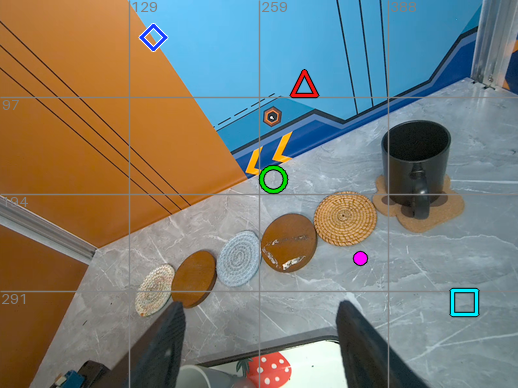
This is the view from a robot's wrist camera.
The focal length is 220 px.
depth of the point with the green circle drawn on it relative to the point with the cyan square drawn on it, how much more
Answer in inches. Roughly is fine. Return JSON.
{"answer_in": 11}
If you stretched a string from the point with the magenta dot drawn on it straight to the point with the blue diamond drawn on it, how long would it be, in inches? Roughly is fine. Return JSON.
{"answer_in": 20}
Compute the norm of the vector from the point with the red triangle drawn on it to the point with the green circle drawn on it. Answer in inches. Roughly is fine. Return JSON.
{"answer_in": 9}
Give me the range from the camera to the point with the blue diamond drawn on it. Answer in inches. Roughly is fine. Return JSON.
{"answer_in": 16}
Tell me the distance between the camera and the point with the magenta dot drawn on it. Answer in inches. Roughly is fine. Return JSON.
{"answer_in": 13}
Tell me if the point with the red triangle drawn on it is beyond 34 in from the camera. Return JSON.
{"answer": false}
